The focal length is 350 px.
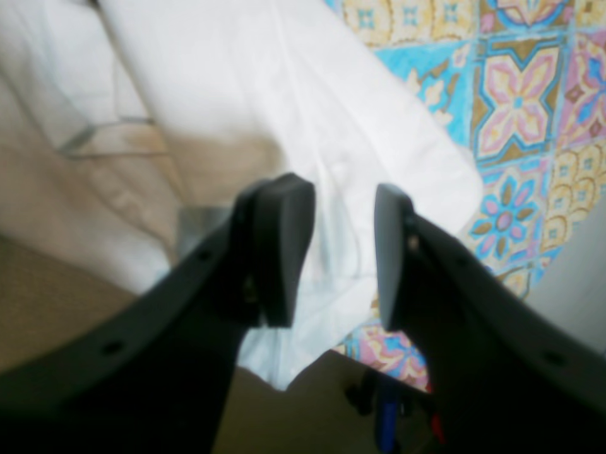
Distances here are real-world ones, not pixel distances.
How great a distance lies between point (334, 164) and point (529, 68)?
0.539ft

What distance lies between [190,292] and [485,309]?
59 millimetres

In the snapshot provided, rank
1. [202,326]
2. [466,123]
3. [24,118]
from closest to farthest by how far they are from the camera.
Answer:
[202,326] → [24,118] → [466,123]

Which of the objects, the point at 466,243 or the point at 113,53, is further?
the point at 466,243

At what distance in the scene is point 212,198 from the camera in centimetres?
17.3

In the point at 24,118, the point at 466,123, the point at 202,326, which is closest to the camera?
the point at 202,326

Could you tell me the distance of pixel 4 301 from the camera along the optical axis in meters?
0.851

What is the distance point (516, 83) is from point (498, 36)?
0.036 meters

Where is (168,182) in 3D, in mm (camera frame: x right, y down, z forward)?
(-67, -22, 181)

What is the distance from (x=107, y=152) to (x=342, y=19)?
5.34 inches

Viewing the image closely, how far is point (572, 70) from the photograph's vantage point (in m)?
0.242

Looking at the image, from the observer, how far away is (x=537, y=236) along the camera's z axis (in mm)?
288

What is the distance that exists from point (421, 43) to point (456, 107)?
0.048 m

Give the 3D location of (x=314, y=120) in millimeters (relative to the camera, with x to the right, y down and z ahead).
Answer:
(7, -58, 186)

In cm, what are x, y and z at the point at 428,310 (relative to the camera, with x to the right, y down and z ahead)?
(3.1, 2.1, 8.3)

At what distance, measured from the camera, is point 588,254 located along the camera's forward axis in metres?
0.322

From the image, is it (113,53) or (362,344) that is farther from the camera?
(362,344)

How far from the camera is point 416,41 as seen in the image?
0.198 metres

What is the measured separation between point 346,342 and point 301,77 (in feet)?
0.605

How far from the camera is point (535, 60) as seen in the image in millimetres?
229

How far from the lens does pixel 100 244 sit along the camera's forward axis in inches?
7.14

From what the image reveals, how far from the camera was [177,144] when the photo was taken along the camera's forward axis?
0.573 ft

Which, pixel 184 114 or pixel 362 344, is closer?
pixel 184 114
